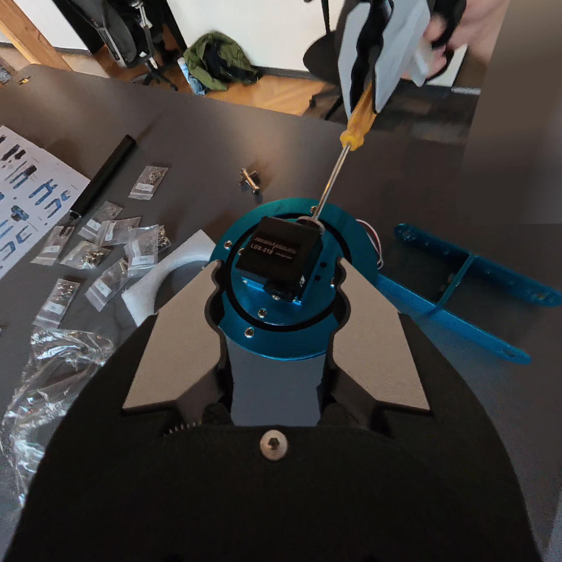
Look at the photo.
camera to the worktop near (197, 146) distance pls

Approx. 0.359 m.

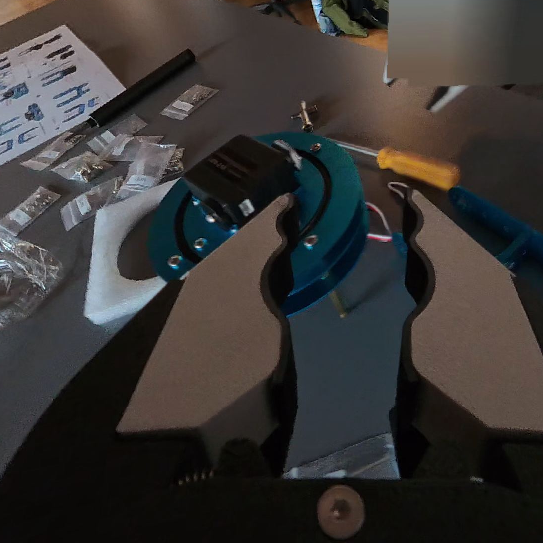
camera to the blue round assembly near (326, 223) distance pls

Approx. 0.197 m.

